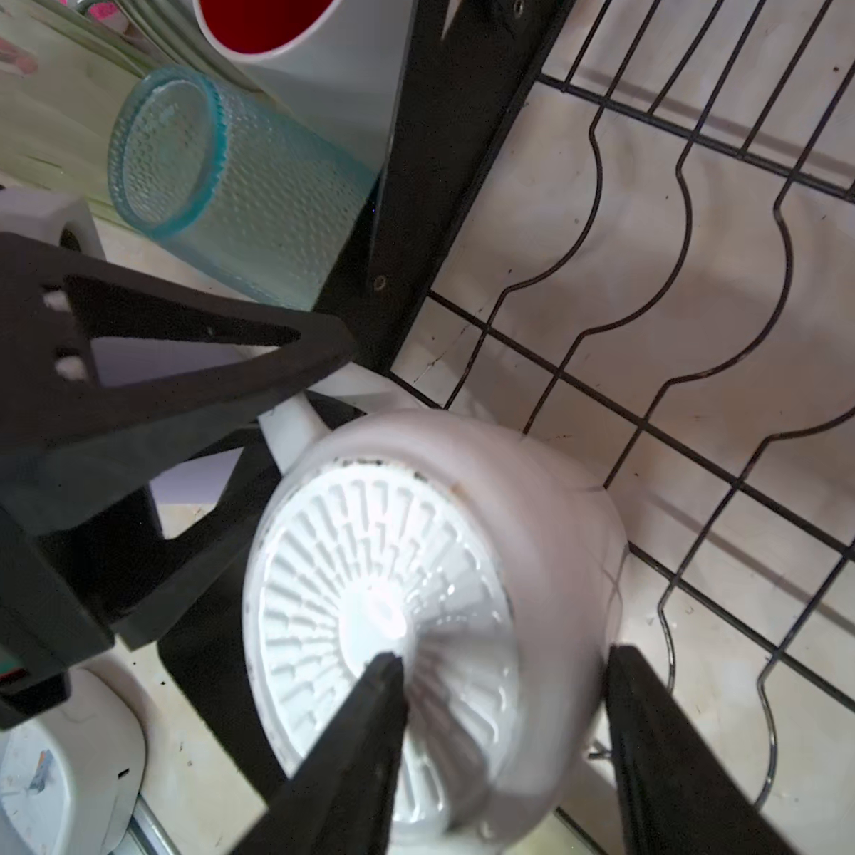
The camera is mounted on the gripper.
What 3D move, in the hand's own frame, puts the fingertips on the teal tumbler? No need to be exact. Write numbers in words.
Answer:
Nine centimetres to the left, eight centimetres up and eleven centimetres forward.
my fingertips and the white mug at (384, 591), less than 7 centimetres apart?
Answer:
Yes.
